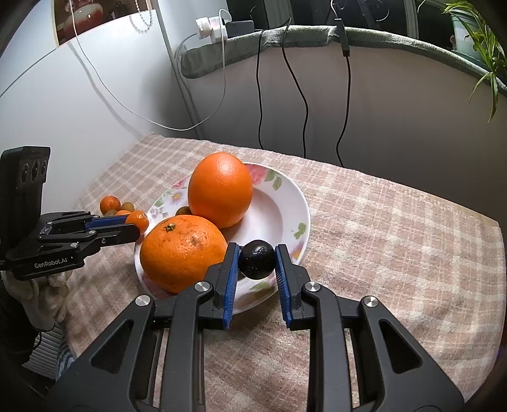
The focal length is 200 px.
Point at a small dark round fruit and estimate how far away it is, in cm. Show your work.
Position in the image: (257, 259)
Edge pixels: (255, 280), (259, 239)
Size in the image = √((259 − 255)² + (280 − 239)²) = 41 px
Physical size ≈ 2.5 cm
Distance from the camera = focal length × physical size ÷ size in the image = 200 × 2.5 ÷ 41 = 12.2 cm
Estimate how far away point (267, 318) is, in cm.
13.9
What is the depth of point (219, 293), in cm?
7.5
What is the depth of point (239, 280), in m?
0.15
